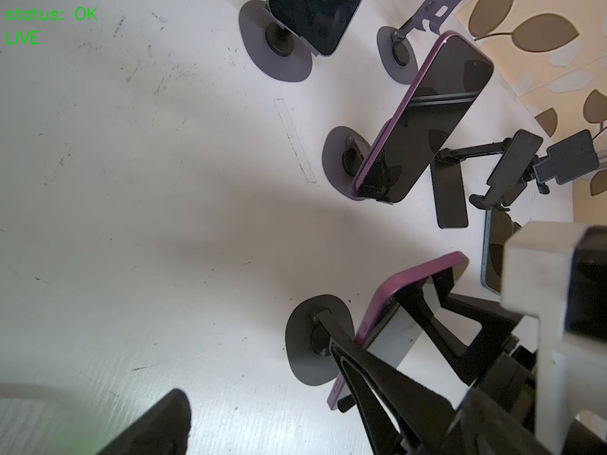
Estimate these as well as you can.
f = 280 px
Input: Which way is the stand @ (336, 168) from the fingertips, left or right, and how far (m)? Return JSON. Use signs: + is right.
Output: {"right_m": 0.015}
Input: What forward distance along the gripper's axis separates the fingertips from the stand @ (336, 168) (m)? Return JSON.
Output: {"estimate_m": 0.270}
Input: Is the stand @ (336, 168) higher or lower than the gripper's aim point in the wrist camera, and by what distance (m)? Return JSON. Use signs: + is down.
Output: {"down_m": -0.020}
